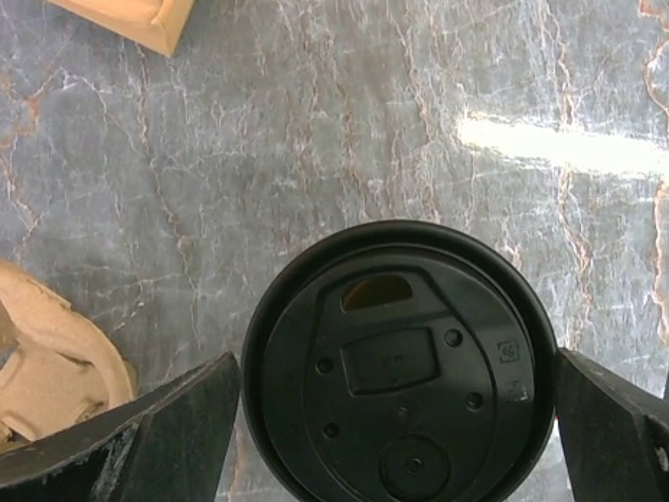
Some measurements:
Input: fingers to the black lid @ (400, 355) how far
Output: 4 mm
